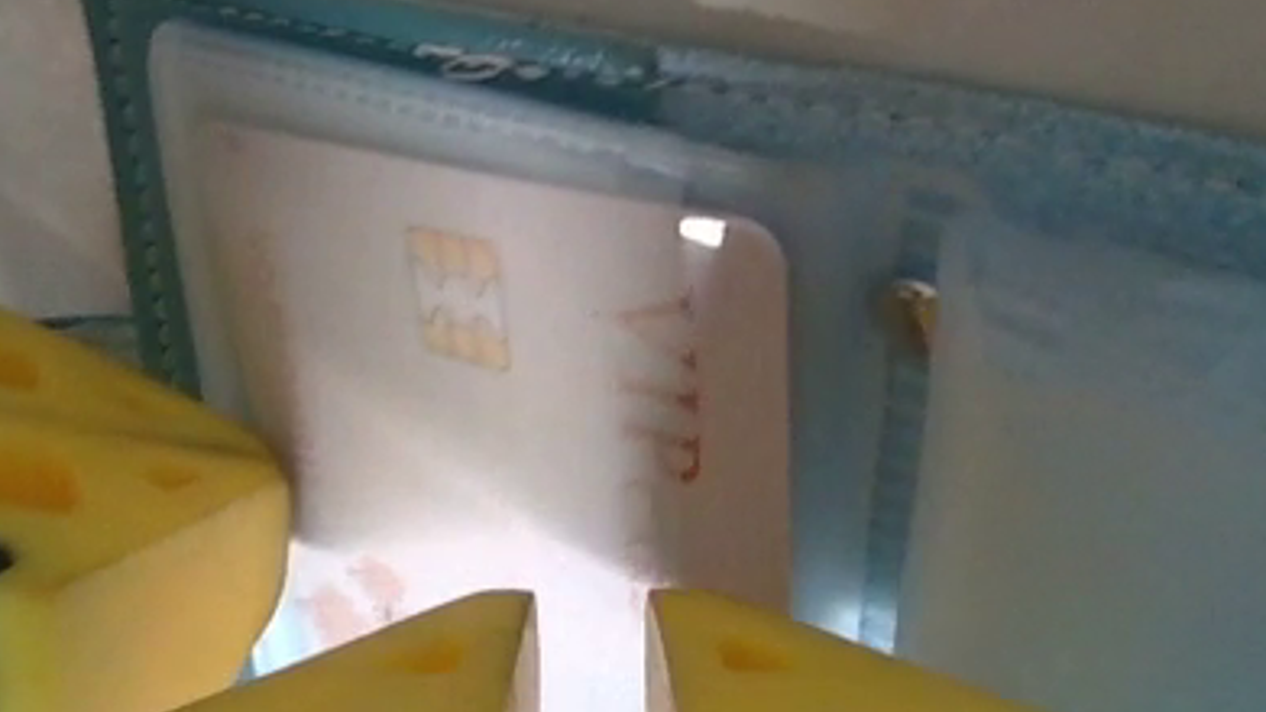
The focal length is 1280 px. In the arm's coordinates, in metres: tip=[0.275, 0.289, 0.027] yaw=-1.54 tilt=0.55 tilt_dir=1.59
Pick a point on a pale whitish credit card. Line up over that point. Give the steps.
Pale whitish credit card: at (516, 383)
Where the gripper would land: (657, 571)
Offset right in the image: about -0.013 m
Offset up in the image: about 0.014 m
Image right, in the arm's axes = (cos(yaw), sin(yaw)) = (cos(-1.54), sin(-1.54)) = (0.031, -1.000)
Image up, in the arm's axes = (-sin(yaw), cos(yaw)) = (1.000, 0.031)
Move = offset right * image right + offset up * image up = -0.013 * (0.031, -1.000) + 0.014 * (1.000, 0.031) = (0.014, 0.013) m
New position = tip + move = (0.275, 0.289) + (0.014, 0.013) = (0.289, 0.302) m
Distance to move = sqrt(0.014^2 + 0.013^2) = 0.019 m
Lined up before the move (within 0.02 m)? 0.019 < 0.02, so yes
